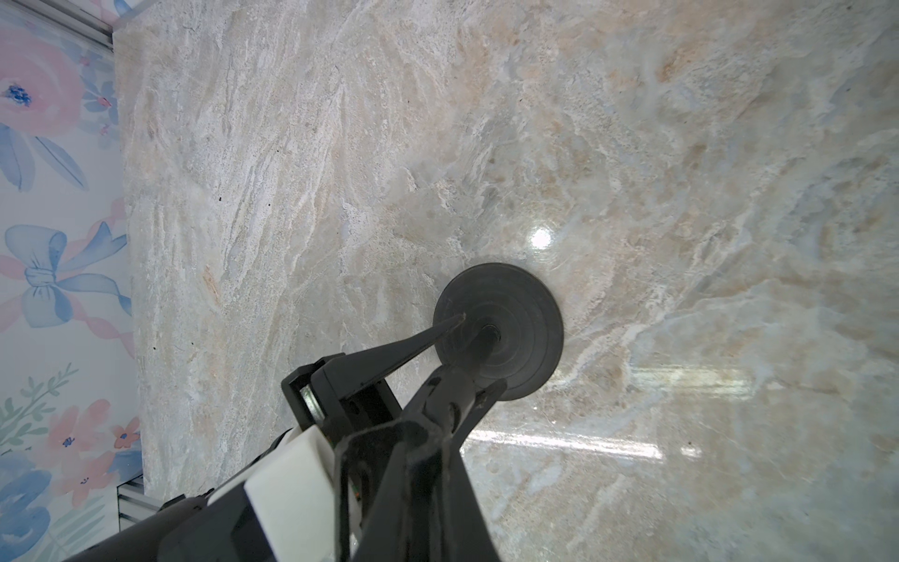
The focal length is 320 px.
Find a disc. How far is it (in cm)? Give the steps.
Position in the image: (497, 293)
Edge pixels: (443, 290), (557, 363)
Size in pixels = √((557 - 443)² + (363 - 290)²) = 135 px
Physical size ≈ 11.3 cm
Depth = focal length × physical size / size in pixels = 320 × 11.3 / 135 = 26.8 cm
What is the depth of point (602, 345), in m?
0.26
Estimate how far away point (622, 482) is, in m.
0.25
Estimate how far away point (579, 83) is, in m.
0.26
